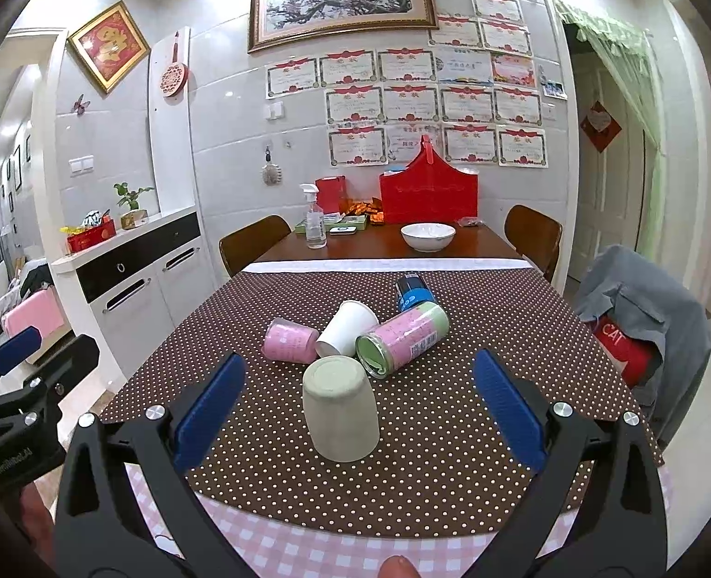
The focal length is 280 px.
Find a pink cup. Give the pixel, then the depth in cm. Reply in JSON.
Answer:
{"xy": [290, 341], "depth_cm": 40.4}

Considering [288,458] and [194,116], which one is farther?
[194,116]

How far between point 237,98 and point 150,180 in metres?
0.795

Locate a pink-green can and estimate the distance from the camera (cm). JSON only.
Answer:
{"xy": [402, 340], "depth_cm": 37.2}

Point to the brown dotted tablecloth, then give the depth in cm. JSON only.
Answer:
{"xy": [450, 425], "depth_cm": 29.8}

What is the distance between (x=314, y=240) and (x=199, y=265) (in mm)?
968

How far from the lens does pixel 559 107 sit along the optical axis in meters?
0.936

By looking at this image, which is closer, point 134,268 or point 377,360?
point 377,360

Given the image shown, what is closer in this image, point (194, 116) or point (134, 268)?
point (134, 268)

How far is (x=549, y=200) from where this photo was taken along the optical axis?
1.181 meters

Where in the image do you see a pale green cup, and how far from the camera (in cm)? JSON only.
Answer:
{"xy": [340, 409], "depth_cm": 24.6}

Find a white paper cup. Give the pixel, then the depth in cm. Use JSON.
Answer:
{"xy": [346, 329], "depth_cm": 41.3}

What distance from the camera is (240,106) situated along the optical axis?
3.893ft

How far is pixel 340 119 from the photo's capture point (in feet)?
3.855

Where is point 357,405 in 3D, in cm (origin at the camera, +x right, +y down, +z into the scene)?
(0.1, 10.9, 25.1)

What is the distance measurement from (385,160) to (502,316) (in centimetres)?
101.3

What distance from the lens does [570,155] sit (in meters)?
1.044

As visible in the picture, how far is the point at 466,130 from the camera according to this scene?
1.109m

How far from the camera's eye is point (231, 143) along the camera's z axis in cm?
128.5

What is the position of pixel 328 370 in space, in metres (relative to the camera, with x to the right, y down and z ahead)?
(-0.027, 0.080, 0.268)

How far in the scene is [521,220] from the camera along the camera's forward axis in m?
1.016

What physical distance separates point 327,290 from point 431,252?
13.94 inches

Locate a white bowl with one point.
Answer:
(428, 236)
